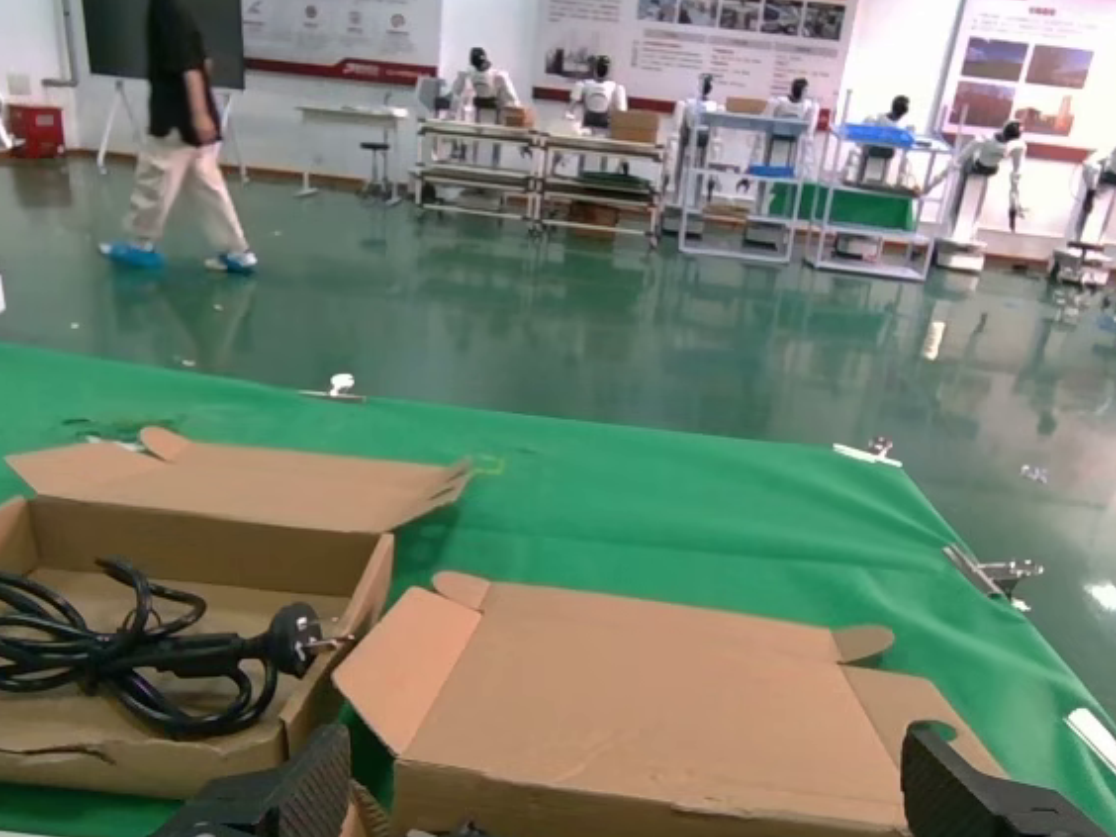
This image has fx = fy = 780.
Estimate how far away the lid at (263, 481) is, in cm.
56.8
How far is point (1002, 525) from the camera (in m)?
2.766
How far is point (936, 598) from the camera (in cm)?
60.0
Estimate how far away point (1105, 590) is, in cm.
242.7
